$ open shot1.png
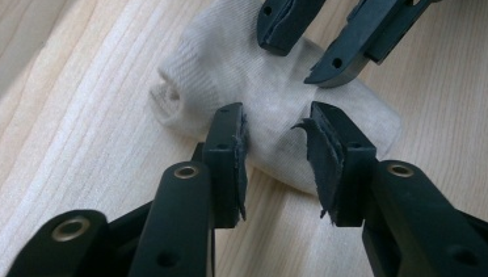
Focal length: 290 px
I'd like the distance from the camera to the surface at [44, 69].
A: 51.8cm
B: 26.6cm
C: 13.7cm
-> C
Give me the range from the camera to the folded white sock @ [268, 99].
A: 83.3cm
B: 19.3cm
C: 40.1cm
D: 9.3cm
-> D
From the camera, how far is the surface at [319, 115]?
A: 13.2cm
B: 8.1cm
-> B
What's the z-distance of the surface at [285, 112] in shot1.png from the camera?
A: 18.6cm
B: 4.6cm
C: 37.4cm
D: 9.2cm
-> D
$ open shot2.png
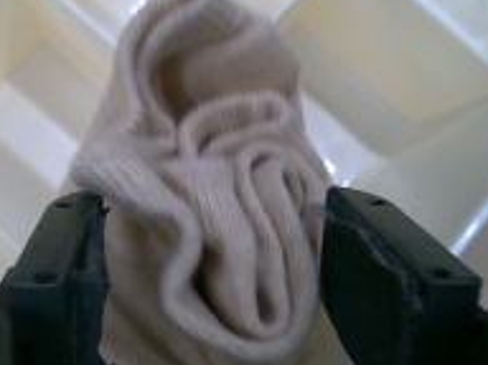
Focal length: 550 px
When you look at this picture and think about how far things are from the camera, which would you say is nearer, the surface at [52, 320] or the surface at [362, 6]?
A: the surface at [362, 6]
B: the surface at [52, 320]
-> B
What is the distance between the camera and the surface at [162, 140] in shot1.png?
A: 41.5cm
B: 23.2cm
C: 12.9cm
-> C
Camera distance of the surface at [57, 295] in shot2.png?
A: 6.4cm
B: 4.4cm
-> A
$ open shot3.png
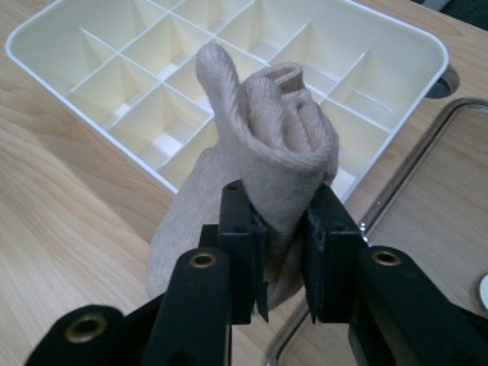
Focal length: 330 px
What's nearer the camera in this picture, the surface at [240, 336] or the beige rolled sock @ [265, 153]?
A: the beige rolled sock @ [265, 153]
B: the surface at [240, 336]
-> A
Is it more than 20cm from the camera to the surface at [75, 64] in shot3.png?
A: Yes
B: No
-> A
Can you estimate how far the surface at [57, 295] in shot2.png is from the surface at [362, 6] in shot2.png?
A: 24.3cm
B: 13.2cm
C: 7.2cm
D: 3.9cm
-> B
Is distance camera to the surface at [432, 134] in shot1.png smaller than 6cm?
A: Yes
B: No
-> B
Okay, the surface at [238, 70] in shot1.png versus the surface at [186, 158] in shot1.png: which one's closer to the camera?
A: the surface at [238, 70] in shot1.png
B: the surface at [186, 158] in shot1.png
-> A
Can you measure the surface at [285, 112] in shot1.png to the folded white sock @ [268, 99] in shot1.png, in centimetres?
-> 0.7cm
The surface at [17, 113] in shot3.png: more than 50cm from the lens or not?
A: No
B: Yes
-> A
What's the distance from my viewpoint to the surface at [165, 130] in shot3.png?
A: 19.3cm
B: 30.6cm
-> B
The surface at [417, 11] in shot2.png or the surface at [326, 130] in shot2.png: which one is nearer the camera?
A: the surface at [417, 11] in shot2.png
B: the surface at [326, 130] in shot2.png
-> A
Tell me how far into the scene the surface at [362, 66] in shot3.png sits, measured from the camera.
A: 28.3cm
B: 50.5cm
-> A
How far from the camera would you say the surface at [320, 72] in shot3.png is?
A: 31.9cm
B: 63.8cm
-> A
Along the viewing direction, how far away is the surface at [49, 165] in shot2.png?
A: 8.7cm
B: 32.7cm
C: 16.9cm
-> C
